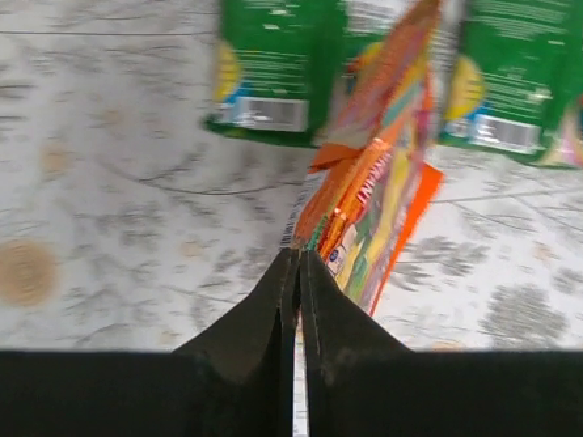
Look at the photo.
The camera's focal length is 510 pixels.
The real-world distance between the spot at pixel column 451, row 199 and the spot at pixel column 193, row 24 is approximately 8 inches.
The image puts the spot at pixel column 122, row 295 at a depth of 12 inches.
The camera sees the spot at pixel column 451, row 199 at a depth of 13 inches.
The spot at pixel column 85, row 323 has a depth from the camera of 12 inches.
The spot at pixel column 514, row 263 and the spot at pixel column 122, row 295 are 10 inches apart.
